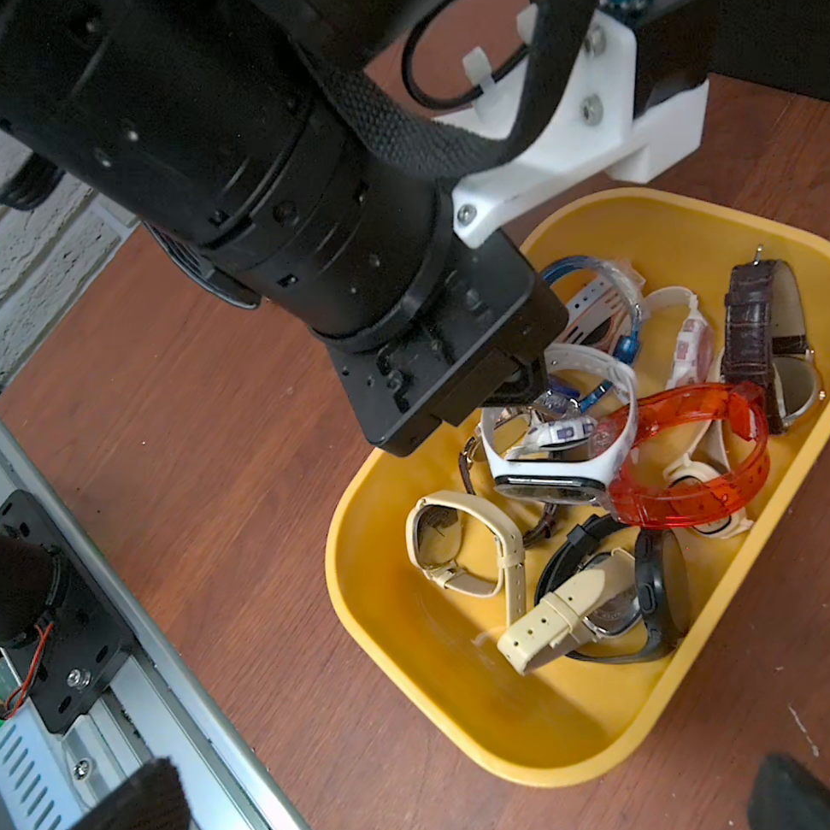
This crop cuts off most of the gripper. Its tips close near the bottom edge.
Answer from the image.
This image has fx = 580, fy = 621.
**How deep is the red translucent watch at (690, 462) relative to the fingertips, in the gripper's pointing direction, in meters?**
0.171 meters

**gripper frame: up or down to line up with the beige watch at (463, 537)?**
down

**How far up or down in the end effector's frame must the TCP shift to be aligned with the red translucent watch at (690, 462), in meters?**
0.026 meters down

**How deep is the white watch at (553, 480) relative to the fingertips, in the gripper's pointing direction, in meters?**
0.173 meters

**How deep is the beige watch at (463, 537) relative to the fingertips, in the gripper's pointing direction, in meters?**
0.206 meters

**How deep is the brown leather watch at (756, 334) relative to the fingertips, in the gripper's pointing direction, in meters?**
0.180 meters

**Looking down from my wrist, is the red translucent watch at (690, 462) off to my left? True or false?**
false

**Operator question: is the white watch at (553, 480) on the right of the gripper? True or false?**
true

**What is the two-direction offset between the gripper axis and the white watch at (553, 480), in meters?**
0.034 meters right / 0.036 meters down

